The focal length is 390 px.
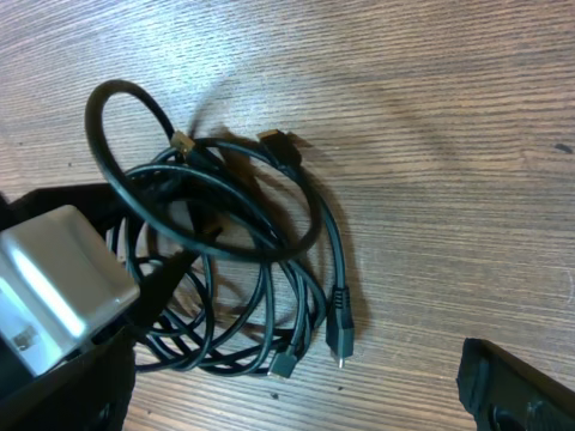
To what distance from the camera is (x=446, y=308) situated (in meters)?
0.21

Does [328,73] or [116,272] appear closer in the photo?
[116,272]

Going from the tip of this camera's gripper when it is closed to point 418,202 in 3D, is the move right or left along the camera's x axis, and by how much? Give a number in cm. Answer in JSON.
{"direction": "right", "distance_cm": 6.3}

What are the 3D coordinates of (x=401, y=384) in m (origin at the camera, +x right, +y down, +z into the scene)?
(0.071, 0.105, 0.238)

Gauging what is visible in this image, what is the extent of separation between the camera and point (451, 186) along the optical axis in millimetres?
185

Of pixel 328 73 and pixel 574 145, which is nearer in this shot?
pixel 574 145

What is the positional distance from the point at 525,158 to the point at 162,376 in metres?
0.32

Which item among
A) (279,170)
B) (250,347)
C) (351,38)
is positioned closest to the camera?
(351,38)

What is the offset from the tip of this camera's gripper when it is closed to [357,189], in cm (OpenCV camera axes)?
(3.4, -4.8, 11.1)

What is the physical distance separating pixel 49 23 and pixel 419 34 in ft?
0.77

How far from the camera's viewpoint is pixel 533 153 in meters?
0.17

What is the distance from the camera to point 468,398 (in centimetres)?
9.1

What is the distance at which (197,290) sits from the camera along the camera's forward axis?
28.5 cm

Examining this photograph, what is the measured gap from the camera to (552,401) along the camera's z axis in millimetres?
62

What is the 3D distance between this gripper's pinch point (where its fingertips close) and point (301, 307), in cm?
13.9

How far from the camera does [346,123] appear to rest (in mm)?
196

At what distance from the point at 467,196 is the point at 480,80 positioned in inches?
2.09

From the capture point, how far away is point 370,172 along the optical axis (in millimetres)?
200

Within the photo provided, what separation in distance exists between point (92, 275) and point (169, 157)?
0.340ft

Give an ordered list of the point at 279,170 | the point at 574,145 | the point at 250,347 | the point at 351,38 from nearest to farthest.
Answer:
the point at 574,145 < the point at 351,38 < the point at 279,170 < the point at 250,347

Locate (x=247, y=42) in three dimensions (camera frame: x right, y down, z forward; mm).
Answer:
(-21, -90, 203)

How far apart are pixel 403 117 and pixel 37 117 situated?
265 millimetres

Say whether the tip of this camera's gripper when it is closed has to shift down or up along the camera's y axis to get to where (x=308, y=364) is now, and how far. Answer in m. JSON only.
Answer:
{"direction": "down", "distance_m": 0.067}

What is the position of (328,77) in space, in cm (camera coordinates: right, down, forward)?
(2.1, -6.9, 19.2)

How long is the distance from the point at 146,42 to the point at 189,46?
0.03 metres

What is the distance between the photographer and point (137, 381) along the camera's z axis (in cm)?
36.2
